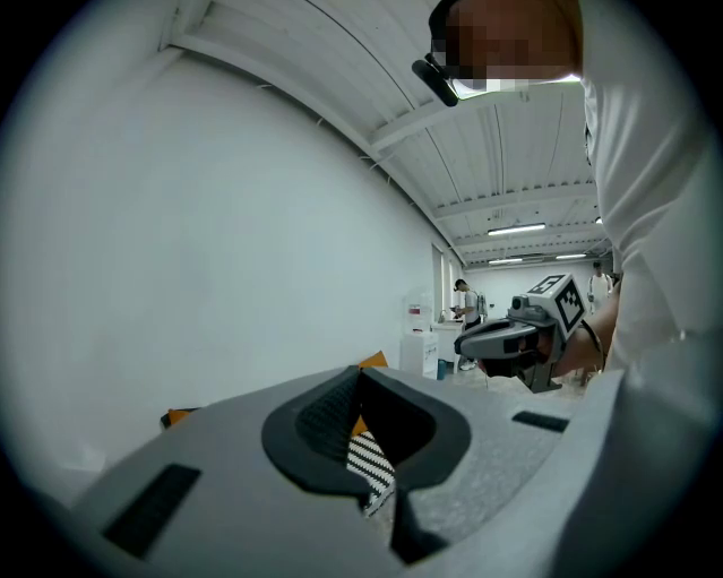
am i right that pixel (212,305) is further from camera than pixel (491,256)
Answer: no
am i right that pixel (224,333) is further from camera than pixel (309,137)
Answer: no
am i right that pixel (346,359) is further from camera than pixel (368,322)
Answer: no
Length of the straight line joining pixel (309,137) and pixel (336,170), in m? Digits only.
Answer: 0.34
